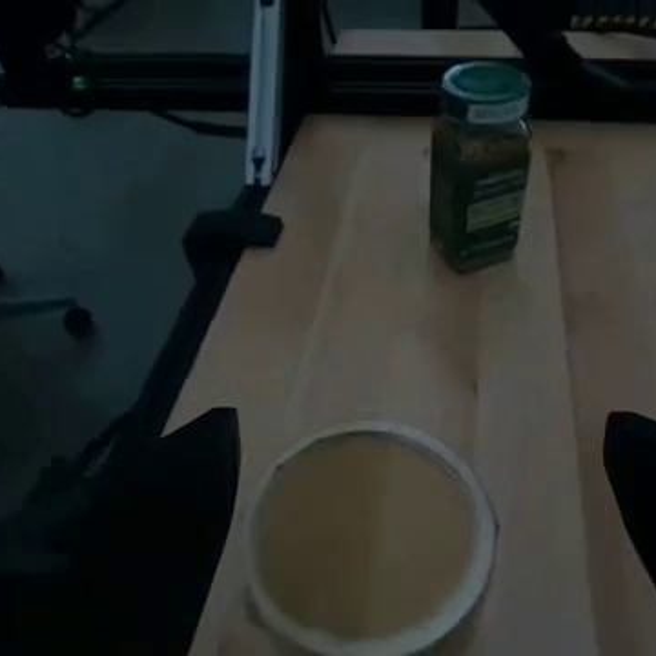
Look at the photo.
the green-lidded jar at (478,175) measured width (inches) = 2.0
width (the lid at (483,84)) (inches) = 1.6
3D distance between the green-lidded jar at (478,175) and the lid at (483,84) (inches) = 1.7
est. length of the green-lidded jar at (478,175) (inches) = 4.4
